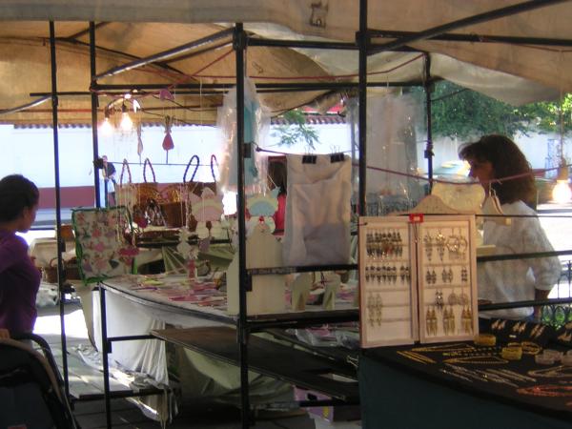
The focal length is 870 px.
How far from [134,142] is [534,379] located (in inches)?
231

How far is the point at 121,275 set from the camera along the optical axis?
232 inches

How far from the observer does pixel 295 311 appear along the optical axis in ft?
12.8

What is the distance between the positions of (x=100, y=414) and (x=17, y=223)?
2.85 metres

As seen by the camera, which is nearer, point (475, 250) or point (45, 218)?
point (475, 250)

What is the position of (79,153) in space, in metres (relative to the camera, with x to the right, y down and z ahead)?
(-5.53, -1.62, 23.20)

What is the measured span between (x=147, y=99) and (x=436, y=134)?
7.96 metres

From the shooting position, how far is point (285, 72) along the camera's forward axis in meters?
6.43

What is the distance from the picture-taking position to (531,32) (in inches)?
137

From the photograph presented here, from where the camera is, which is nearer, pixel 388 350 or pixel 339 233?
pixel 388 350

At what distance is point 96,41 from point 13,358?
5.18 meters

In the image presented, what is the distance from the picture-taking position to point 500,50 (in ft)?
11.8

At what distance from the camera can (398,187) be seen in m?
5.01

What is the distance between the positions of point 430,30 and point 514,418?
1385 mm

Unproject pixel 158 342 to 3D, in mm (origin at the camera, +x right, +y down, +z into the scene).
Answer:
(-880, 886, 5984)

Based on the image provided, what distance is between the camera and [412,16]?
3373mm

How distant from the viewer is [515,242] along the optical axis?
391 cm

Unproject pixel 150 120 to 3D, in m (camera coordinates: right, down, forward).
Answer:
(-1.40, -0.97, 8.94)

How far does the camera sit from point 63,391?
317 centimetres

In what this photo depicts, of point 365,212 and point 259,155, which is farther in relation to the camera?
point 259,155

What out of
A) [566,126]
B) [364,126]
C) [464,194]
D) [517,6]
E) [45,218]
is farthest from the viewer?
[45,218]

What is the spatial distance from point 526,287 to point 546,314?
2951 mm

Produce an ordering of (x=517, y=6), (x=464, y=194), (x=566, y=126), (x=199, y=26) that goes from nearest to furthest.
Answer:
(x=517, y=6)
(x=464, y=194)
(x=199, y=26)
(x=566, y=126)
